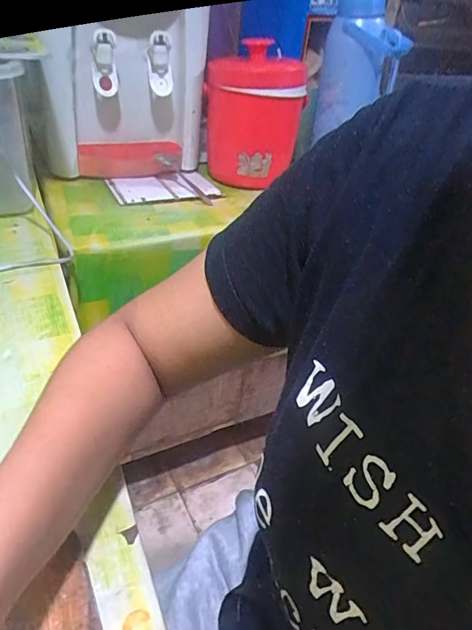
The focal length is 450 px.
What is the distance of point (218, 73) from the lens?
927 millimetres

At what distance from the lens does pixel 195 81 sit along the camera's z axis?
91.9 centimetres

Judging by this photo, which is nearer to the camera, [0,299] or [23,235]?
[0,299]

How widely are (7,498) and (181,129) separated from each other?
0.88 metres

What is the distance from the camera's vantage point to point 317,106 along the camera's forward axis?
102.8cm

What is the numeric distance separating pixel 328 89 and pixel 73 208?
0.61m

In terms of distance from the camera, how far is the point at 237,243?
0.942 ft

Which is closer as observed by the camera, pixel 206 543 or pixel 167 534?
pixel 206 543

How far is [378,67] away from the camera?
977 mm

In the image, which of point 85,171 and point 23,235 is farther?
point 85,171

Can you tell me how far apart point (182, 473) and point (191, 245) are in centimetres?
70.0

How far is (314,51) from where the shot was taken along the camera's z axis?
3.445 feet

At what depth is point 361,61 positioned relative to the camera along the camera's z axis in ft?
3.19

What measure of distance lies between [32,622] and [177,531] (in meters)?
0.89

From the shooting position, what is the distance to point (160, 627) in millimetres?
278

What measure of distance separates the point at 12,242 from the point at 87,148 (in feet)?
1.14

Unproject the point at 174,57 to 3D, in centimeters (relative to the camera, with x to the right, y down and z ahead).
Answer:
(-11.8, -48.8, 86.1)

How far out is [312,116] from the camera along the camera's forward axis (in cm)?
104.2

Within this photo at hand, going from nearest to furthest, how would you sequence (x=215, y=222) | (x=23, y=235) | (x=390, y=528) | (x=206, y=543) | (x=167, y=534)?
(x=390, y=528), (x=206, y=543), (x=23, y=235), (x=215, y=222), (x=167, y=534)

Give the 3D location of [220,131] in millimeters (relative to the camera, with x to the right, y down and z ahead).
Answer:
(-32, -369, 914)

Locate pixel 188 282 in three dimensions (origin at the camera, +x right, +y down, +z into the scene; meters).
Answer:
(-0.034, -0.023, 0.323)

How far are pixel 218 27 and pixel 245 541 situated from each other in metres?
0.95

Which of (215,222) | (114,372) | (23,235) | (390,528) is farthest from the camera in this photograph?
(215,222)
